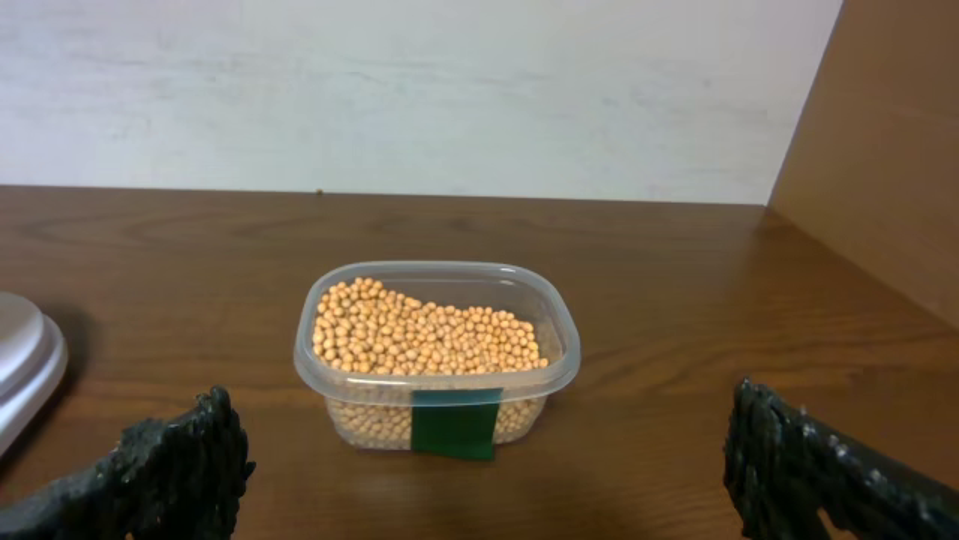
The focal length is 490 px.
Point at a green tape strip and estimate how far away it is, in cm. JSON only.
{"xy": [451, 428], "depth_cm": 26.7}
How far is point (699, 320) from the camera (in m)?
0.437
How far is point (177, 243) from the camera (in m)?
0.462
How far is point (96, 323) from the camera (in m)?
0.357
